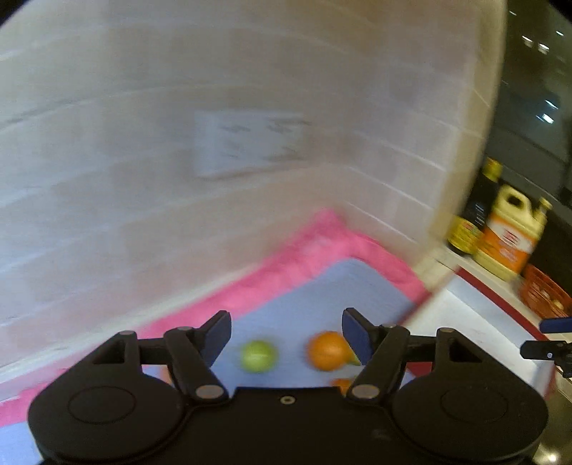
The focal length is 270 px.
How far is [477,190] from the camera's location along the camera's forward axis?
1.752ft

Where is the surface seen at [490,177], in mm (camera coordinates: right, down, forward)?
(497, -172, 500)

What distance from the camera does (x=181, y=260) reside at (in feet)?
1.212

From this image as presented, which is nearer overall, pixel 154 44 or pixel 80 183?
pixel 154 44

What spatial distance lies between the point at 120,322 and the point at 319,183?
16.47 inches

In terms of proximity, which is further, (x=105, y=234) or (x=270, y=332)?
(x=270, y=332)

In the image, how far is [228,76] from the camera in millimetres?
269

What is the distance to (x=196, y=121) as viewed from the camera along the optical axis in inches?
10.92

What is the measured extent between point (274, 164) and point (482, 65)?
0.419 meters

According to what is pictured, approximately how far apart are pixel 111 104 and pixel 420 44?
1.493ft

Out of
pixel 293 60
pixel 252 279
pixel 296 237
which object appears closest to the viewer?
pixel 293 60

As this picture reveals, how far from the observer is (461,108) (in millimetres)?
306

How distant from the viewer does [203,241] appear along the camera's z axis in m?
0.382

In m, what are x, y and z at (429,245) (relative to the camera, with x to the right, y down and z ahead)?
(0.310, -0.005, 0.524)

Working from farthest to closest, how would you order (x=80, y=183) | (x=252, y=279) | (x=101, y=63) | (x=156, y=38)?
(x=252, y=279)
(x=80, y=183)
(x=156, y=38)
(x=101, y=63)

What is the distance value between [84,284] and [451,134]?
575mm

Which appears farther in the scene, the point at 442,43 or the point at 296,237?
the point at 296,237

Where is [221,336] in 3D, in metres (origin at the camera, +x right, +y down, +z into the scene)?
(-0.032, 0.043, 0.121)

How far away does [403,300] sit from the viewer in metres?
0.455

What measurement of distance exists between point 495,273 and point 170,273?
0.748 m

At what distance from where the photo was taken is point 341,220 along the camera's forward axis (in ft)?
1.907

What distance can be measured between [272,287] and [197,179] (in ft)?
0.732

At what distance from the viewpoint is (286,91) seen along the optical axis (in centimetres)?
33.1
